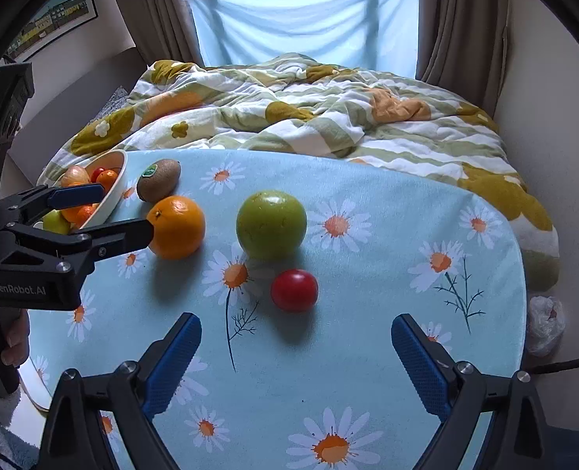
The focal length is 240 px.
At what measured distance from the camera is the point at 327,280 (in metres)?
0.185

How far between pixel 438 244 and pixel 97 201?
1.038 ft

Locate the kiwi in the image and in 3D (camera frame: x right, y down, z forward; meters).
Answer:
(158, 179), at (-0.151, -0.066, 0.245)

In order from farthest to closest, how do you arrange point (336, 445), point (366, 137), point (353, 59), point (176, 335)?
point (353, 59), point (366, 137), point (336, 445), point (176, 335)

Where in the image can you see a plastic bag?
(545, 323)

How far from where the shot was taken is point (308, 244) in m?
0.205

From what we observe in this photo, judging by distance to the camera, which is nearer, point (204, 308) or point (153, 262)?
point (204, 308)

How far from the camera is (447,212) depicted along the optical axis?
0.680ft

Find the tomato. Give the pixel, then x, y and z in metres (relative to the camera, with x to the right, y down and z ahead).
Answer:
(294, 290), at (0.003, 0.037, 0.158)

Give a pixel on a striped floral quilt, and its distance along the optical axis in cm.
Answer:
(313, 108), 71.5 cm

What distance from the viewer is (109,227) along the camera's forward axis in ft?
0.332

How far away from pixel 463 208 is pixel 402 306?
0.453 feet

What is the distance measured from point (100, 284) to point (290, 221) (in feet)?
0.754

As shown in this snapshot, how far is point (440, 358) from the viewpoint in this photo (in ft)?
0.225

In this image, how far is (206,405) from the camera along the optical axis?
137mm

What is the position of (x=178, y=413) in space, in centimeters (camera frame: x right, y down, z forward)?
(-8.7, 13.5, 13.2)

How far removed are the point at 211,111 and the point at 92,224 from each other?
1.981ft

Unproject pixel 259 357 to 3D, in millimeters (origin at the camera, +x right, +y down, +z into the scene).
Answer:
(-22, 87, 156)

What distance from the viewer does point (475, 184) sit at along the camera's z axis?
366 mm

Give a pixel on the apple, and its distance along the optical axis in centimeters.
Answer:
(271, 225), 16.5 centimeters

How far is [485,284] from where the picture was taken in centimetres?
15.8
